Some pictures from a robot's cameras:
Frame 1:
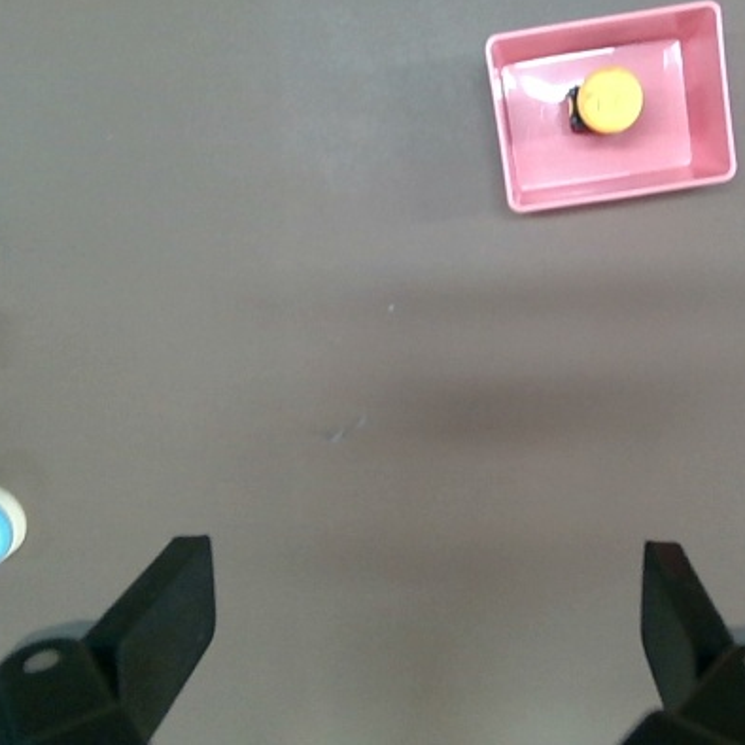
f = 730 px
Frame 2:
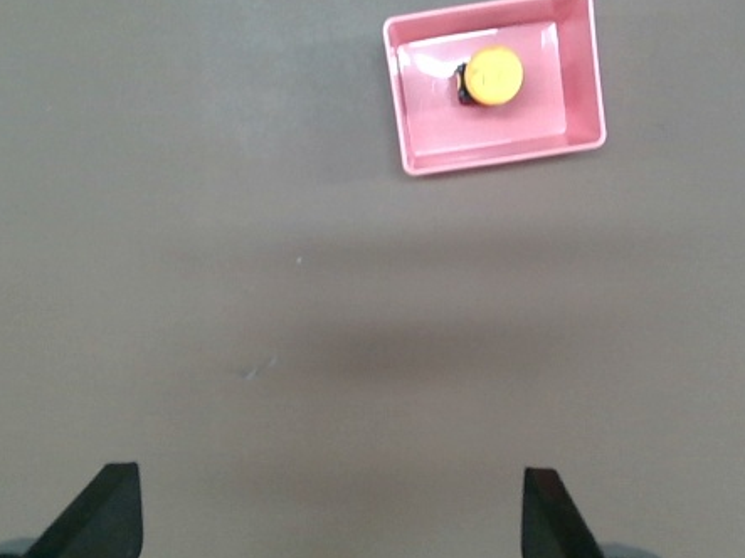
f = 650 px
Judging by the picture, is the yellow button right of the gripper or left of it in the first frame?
Right.

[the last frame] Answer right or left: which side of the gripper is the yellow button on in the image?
Right.

